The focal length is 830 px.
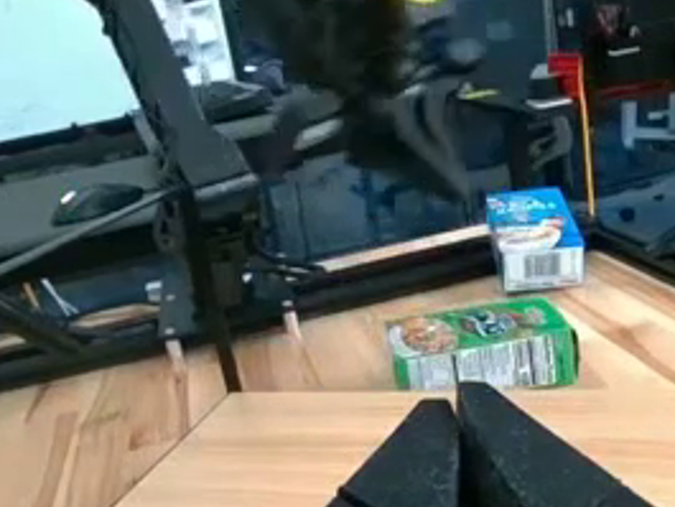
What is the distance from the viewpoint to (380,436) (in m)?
0.433

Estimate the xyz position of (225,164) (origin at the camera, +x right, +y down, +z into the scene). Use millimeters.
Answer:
(-95, -76, 726)

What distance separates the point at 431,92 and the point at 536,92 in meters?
2.248

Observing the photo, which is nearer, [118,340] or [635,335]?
[635,335]

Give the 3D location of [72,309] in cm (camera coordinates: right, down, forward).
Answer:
(-27.4, 5.9, 88.2)

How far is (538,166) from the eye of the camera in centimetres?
289.4

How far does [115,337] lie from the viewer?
75.8cm

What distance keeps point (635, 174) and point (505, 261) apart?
10.001ft

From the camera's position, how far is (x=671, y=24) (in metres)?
2.352

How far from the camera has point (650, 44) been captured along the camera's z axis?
2.349m

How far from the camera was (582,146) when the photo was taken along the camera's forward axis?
2706mm

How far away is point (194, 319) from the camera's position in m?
0.757

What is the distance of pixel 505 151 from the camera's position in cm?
302.7

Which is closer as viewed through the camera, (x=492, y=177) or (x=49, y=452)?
(x=49, y=452)

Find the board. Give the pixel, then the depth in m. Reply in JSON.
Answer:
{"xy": [671, 477], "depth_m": 0.350}

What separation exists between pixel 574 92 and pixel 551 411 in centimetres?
215.9

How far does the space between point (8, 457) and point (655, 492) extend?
452mm

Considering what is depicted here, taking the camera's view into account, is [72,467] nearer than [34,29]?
Yes
